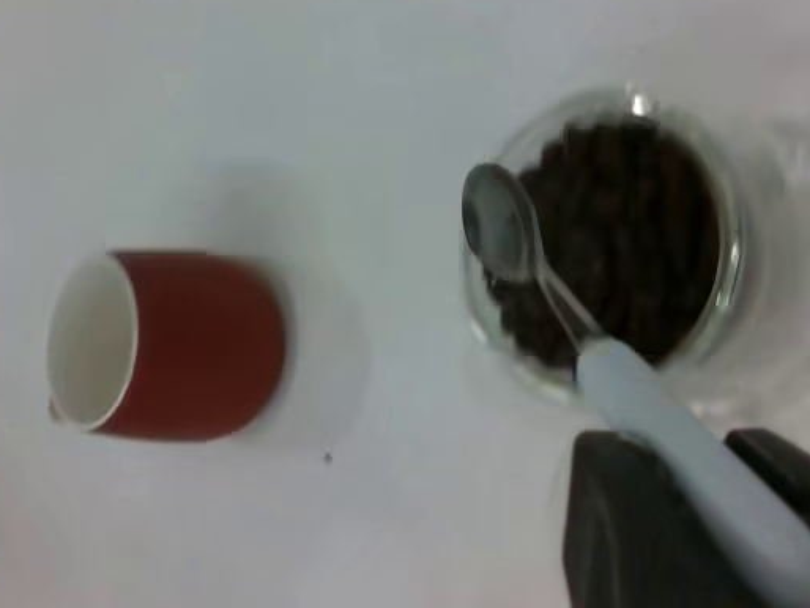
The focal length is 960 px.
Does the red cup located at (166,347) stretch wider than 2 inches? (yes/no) yes
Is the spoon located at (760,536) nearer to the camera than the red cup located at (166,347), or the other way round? the spoon
